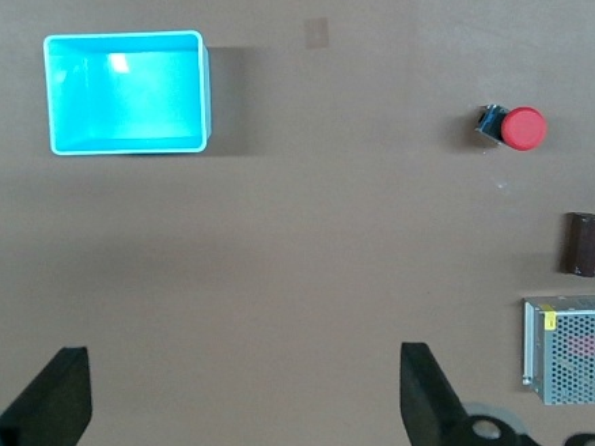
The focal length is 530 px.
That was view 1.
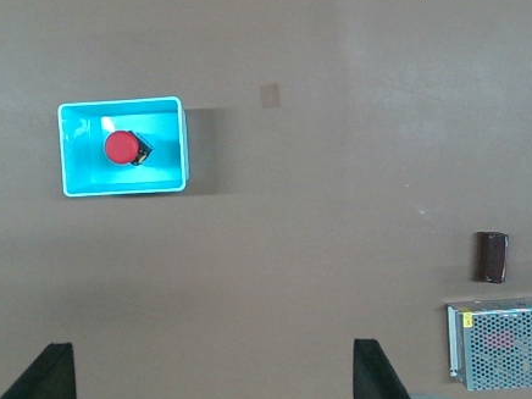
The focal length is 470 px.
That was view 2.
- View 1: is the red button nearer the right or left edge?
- right
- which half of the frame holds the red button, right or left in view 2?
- left
